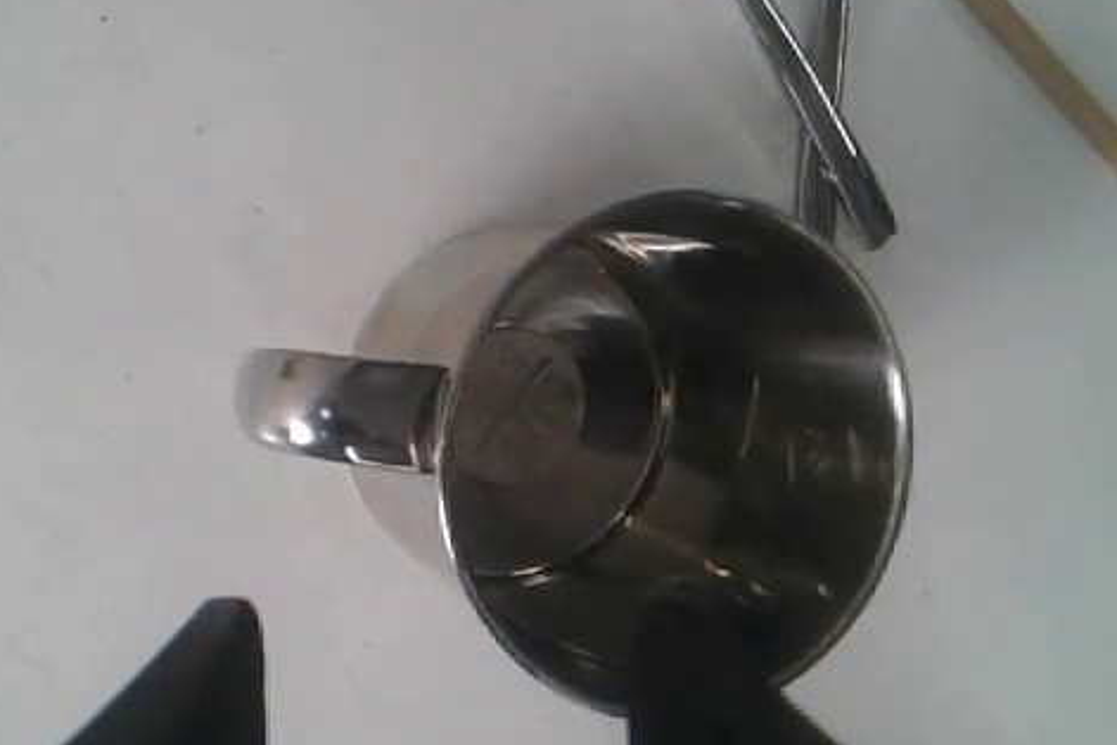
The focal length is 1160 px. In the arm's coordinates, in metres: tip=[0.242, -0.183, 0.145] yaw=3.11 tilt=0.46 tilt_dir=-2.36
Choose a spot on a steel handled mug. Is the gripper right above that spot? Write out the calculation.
Steel handled mug: at (615, 418)
Where the gripper would land: (237, 504)
Gap right in the image ≈ 0.076 m
Gap up in the image ≈ 0.018 m
Image right, in the arm's axes = (cos(yaw), sin(yaw)) = (cos(3.11), sin(3.11)) = (-1.000, 0.032)
Image up, in the arm's axes = (-sin(yaw), cos(yaw)) = (-0.032, -1.000)
Move = gap right * image right + gap up * image up = 0.076 * (-1.000, 0.032) + 0.018 * (-0.032, -1.000) = (-0.077, -0.016) m
Target = tip + move = (0.242, -0.183) + (-0.077, -0.016) = (0.165, -0.199) m
Length of the move = sqrt((-0.077)^2 + (-0.016)^2) = 0.079 m
Lined up (within 0.02 m)? 0.079 >= 0.02, so no
